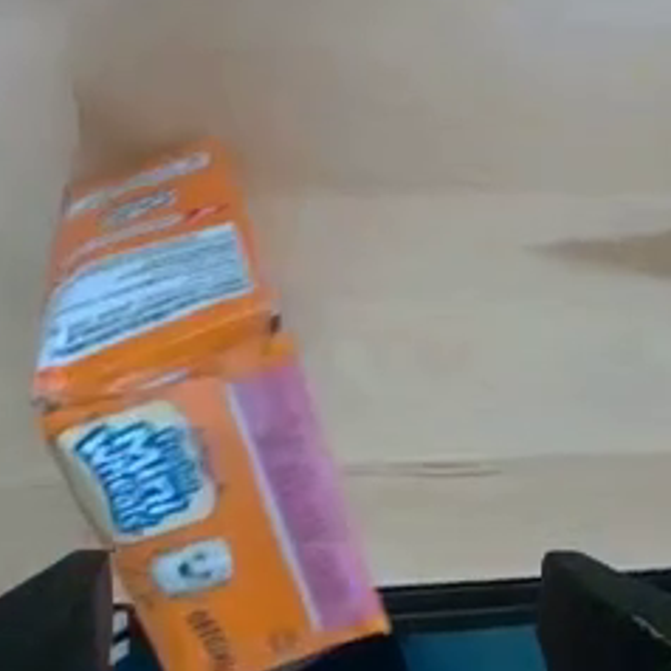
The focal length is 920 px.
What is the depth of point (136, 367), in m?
0.14
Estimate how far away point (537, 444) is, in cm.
30.4
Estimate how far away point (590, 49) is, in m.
0.24
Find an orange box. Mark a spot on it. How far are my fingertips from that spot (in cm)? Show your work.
Where the fingertips would meet: at (339, 596), depth ≈ 11.0 cm
Orange box: at (181, 429), depth ≈ 14.4 cm
Forward = object depth - fingertip depth = 14.4 - 11.0 = 3.4 cm
Right of the fingertips ≈ -2.1 cm
Down from the fingertips ≈ -2.0 cm
Straight-line distance = sqrt(forward^2 + right^2 + down^2) = sqrt(3.4^2 + (-2.1)^2 + (-2.0)^2) = 4.5 cm
